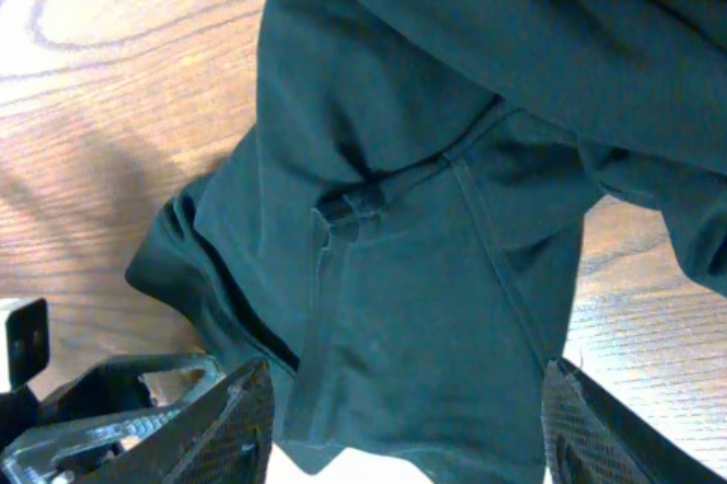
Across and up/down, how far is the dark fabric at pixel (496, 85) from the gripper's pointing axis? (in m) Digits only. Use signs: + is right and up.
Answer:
(0.040, 0.034)
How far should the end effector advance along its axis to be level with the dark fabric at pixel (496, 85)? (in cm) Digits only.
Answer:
15.7
